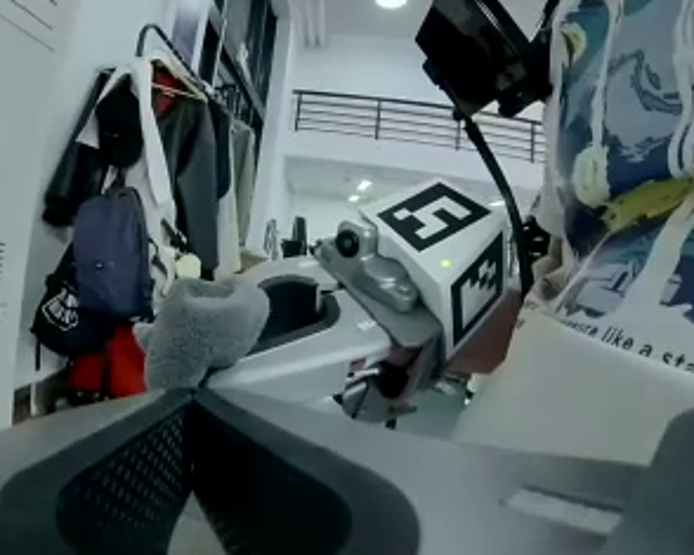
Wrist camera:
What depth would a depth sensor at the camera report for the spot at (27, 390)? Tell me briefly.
908 mm, roughly.
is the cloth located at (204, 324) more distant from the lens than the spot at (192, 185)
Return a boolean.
False
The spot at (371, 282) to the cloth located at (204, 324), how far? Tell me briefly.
~106 mm
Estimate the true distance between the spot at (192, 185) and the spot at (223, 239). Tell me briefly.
261 mm or so.
